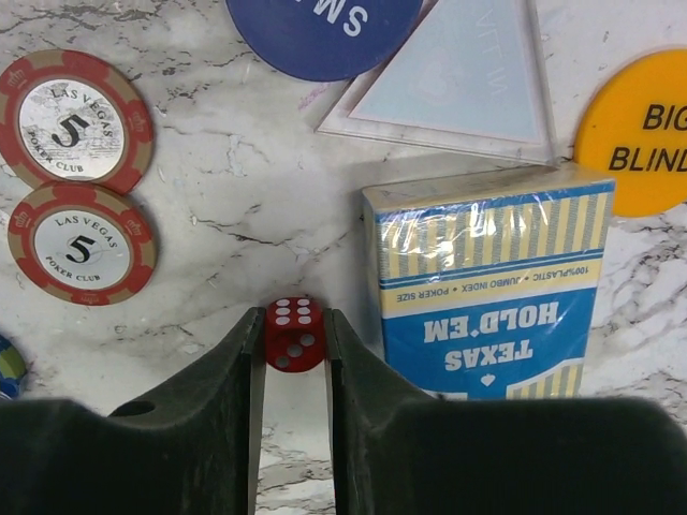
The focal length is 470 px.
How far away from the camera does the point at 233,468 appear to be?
0.08 metres

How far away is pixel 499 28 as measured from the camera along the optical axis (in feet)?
0.39

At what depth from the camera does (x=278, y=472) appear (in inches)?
7.23

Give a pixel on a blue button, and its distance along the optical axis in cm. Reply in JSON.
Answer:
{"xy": [325, 28], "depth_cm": 11.1}

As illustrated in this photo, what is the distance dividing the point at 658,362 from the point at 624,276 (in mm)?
47

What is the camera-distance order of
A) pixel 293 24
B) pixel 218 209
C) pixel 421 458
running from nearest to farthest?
pixel 421 458 < pixel 293 24 < pixel 218 209

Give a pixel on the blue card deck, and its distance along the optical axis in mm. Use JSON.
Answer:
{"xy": [492, 279], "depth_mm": 133}

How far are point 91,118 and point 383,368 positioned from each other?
9.6 cm

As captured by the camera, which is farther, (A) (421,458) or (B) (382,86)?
(B) (382,86)

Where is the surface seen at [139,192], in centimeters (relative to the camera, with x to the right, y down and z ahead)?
(-5.8, -1.8, 12.8)

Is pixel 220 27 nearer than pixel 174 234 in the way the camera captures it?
Yes

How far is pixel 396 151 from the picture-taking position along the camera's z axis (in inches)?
5.31

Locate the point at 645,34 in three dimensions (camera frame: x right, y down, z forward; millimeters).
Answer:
(82, -61, 132)

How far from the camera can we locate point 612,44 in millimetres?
131

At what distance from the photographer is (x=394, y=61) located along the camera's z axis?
118mm

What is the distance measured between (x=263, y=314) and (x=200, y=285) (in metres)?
0.02

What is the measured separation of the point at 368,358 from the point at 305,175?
0.192ft

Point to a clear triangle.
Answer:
[457,82]

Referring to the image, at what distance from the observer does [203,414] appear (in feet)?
0.22

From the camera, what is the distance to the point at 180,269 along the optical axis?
0.14 meters

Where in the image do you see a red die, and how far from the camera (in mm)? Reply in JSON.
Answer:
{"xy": [293, 334], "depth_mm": 132}
